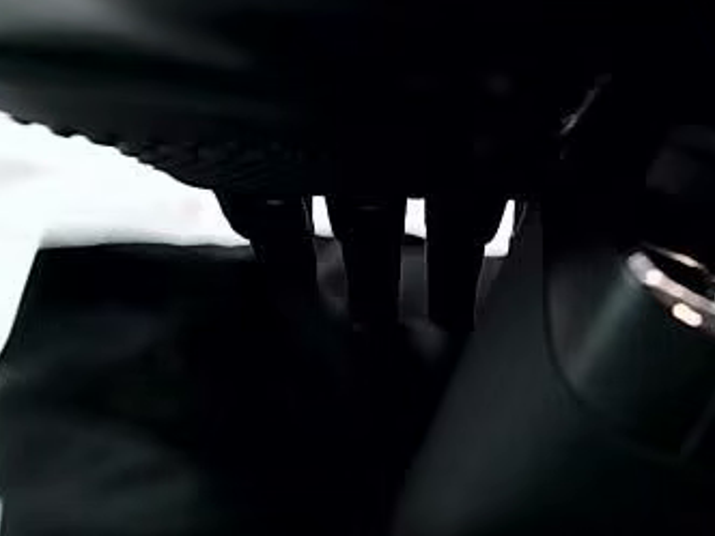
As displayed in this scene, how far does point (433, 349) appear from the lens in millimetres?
126

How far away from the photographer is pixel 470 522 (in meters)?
0.081

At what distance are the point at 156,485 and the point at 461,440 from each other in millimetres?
60

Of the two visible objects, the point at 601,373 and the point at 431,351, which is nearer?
the point at 601,373

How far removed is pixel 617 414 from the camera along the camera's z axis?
0.064 meters

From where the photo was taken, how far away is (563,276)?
6.7 cm

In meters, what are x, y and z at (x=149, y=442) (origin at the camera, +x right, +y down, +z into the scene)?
(-0.038, 0.033, 0.125)

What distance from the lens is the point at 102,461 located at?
123mm

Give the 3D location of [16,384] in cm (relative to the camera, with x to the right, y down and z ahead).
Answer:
(-7.0, 2.5, 14.3)

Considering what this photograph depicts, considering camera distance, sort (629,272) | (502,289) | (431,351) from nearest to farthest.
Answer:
(629,272)
(502,289)
(431,351)

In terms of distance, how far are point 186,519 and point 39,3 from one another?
8.0 cm

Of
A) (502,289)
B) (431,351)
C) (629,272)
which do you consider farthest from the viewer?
(431,351)

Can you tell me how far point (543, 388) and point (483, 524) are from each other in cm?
2.2

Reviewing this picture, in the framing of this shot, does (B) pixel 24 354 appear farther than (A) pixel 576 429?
Yes

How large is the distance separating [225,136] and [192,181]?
0.022 meters

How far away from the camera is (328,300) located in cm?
13.6

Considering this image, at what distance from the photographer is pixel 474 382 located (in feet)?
0.268

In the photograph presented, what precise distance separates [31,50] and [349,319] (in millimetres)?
82

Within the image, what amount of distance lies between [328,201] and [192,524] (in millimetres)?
57

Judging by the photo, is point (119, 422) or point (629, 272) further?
point (119, 422)

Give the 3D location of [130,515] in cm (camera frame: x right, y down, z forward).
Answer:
(-3.7, 4.1, 11.0)

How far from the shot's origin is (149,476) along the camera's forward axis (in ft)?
0.386

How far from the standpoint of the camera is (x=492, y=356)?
7.8 cm
